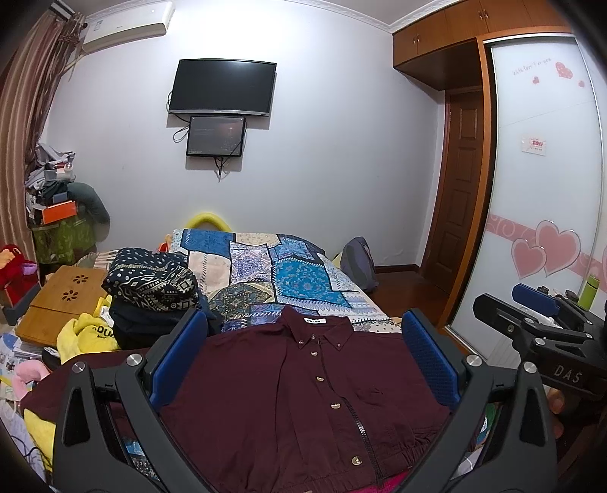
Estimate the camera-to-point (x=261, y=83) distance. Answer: approximately 127.0 cm
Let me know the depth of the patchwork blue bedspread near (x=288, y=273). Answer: approximately 82.1 cm
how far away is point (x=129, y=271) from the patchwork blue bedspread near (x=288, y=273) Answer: approximately 54.9 cm
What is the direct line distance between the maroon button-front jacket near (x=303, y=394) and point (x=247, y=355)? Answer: approximately 15.9 cm
